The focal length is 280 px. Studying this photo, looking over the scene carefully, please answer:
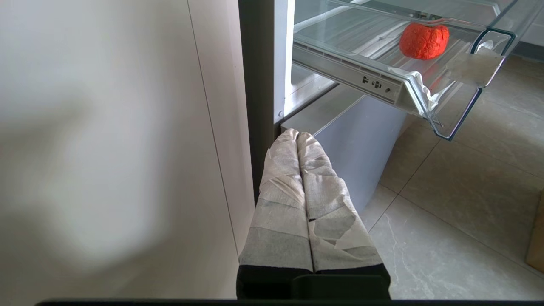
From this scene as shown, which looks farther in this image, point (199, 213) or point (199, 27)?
point (199, 213)

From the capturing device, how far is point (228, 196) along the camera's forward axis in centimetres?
48.2

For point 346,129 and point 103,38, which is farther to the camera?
point 346,129

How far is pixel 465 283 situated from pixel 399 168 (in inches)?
22.18

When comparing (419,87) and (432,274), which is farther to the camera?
(432,274)

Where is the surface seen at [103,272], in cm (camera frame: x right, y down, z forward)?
(-20.6, 14.2, 33.7)

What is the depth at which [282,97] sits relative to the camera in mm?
429

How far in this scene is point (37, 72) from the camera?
198 millimetres

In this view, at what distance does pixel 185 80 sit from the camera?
0.979ft

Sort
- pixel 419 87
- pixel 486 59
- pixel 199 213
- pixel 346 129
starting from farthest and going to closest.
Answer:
pixel 346 129, pixel 199 213, pixel 419 87, pixel 486 59

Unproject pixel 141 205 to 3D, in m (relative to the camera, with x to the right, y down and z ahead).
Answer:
(-0.158, 0.060, 0.335)

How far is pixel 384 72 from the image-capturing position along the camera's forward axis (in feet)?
1.142

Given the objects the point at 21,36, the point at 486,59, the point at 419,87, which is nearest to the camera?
the point at 21,36

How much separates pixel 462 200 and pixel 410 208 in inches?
10.24

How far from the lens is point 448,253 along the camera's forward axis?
1.107 meters

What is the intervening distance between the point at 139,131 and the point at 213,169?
0.142m

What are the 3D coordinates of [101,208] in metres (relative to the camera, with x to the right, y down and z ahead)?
(-0.181, 0.055, 0.293)

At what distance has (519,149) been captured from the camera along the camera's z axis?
1.500 meters

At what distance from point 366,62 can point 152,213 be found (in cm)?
33.9

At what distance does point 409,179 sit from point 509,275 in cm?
51.1

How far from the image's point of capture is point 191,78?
0.994 feet

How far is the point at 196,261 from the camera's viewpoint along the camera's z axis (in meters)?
0.501

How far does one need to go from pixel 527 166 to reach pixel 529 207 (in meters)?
0.285
